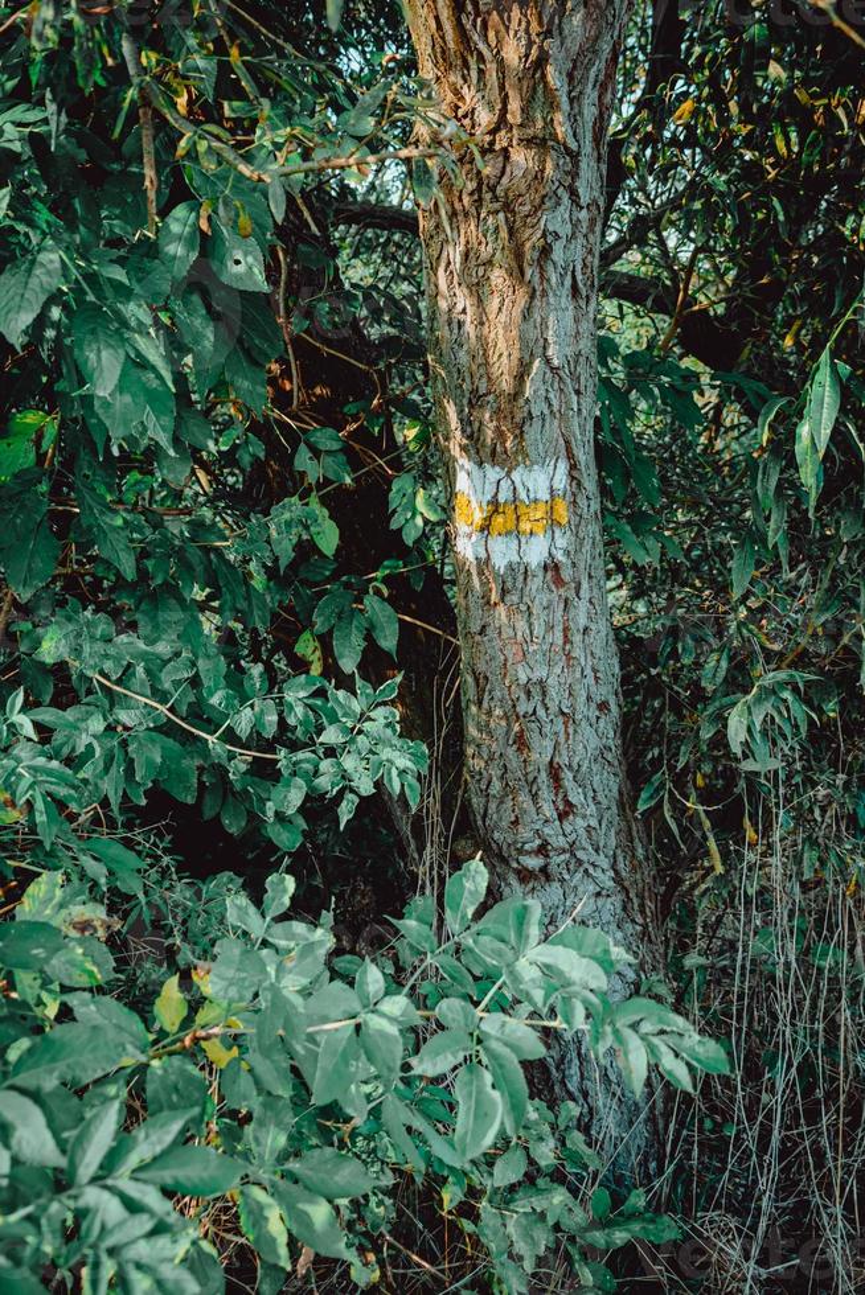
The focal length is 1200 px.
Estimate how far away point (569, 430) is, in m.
1.524
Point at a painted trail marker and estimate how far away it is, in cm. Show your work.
Location: (509, 513)
Edges: (454, 519), (566, 505)
Size in pixels = sqrt((566 - 454)^2 + (519 - 505)^2) = 113 px
Physical size ≈ 14.5 cm
Distance from the camera = focal length * physical size / size in pixels = 1200 * 14.5 / 113 = 154.0 cm
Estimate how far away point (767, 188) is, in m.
1.884
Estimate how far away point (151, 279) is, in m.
1.336
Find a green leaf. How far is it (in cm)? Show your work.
Location: (72, 1056)
Edges: (12, 1071), (132, 1044)
Size in pixels = sqrt((132 - 12)^2 + (1071 - 1044)^2) = 123 px
Physical size ≈ 10.5 cm
Distance from the camera = focal length * physical size / size in pixels = 1200 * 10.5 / 123 = 102.4 cm
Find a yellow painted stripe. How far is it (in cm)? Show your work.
Location: (509, 516)
Edges: (454, 514), (566, 517)
Size in pixels = sqrt((566 - 454)^2 + (517 - 514)^2) = 112 px
Physical size ≈ 14.3 cm
Distance from the camera = focal length * physical size / size in pixels = 1200 * 14.3 / 112 = 153.2 cm
